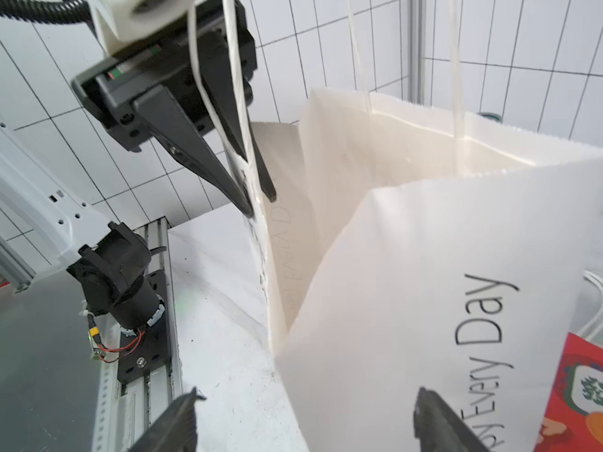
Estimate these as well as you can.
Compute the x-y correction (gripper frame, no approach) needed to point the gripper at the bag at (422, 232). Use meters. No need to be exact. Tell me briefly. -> The gripper should go 0.04m right and 0.04m up.
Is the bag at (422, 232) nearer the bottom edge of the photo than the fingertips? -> No.
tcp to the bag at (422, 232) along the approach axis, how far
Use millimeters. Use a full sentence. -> The remaining forward travel before the fingers are even with the bag at (422, 232) is 26mm.
